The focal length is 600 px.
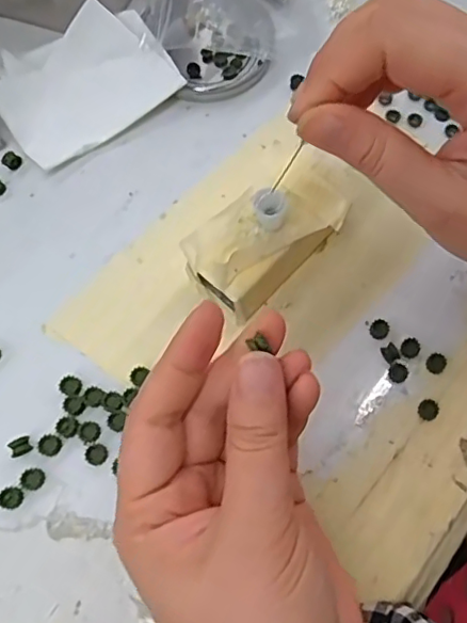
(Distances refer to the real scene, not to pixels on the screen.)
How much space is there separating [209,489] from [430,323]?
0.421ft

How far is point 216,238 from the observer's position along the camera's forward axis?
0.262 metres

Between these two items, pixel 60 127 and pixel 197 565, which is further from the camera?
pixel 60 127

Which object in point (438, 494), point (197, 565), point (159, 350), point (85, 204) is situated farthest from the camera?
point (85, 204)

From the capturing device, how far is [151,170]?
318 mm

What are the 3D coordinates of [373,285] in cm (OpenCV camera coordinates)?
(6.8, -1.3, 28.3)

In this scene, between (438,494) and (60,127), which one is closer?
(438,494)

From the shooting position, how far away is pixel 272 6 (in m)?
0.339

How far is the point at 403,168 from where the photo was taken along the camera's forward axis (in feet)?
0.628

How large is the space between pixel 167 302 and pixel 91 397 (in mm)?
54

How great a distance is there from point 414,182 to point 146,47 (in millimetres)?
195

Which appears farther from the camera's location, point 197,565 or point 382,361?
point 382,361

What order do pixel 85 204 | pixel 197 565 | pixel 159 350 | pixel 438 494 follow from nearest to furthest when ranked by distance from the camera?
pixel 197 565 → pixel 438 494 → pixel 159 350 → pixel 85 204

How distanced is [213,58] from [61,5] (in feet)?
0.289

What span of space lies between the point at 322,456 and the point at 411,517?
44mm

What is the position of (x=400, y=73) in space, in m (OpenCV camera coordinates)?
(0.053, -0.075, 0.178)

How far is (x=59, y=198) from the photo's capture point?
31.8 centimetres

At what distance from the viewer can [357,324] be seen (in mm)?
280

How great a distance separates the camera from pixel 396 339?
274mm

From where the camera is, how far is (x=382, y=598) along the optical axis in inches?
9.51

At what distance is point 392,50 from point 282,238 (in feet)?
0.344

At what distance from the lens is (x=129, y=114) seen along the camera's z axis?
1.062 feet

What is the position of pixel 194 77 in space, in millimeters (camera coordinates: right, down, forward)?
(-21, -134, 336)
